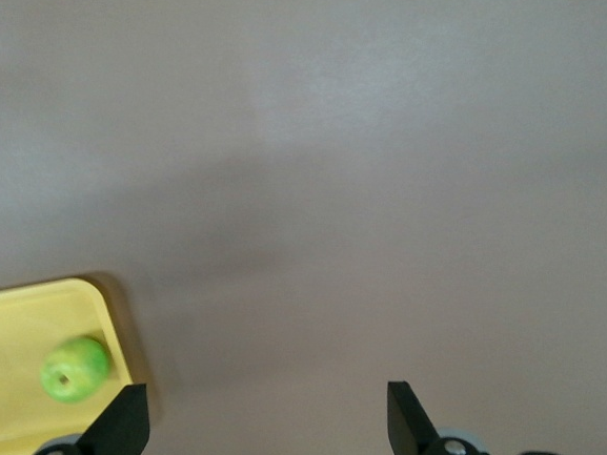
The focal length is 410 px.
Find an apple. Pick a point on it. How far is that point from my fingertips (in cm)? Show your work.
Where the fingertips would meet: at (268, 390), depth ≈ 16.4 cm
Apple: at (76, 369), depth ≈ 52.0 cm
Forward = object depth - fingertip depth = 52.0 - 16.4 = 35.6 cm
Right of the fingertips ≈ -27.1 cm
Down from the fingertips ≈ 10.4 cm
Straight-line distance = √(forward² + right² + down²) = √(35.6² + (-27.1)² + 10.4²) = 45.9 cm
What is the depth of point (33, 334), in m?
0.580
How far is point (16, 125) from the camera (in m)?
0.506
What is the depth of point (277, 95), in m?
0.496
